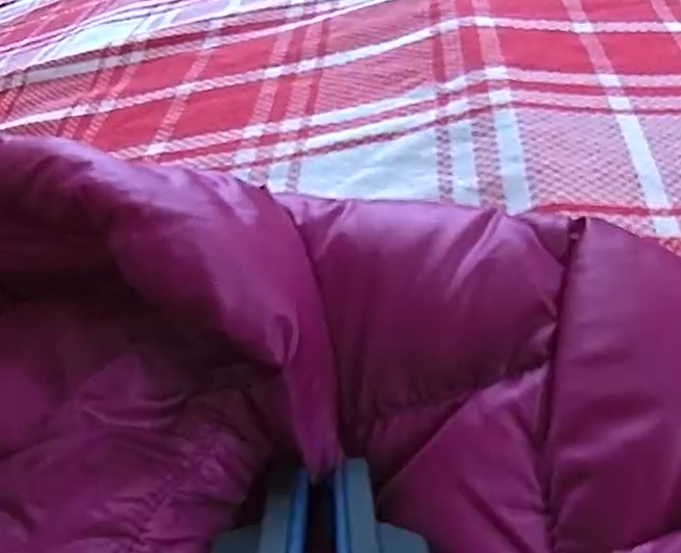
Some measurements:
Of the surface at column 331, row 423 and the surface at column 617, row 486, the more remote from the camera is the surface at column 331, row 423.
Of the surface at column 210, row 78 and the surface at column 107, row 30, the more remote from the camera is the surface at column 107, row 30.
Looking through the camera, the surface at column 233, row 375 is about 12 centimetres away.
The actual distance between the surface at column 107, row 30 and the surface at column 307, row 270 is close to 28 centimetres.
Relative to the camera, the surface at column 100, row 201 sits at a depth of 12 centimetres.
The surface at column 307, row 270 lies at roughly 12 centimetres from the camera.
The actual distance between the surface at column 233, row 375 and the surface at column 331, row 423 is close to 2 centimetres.
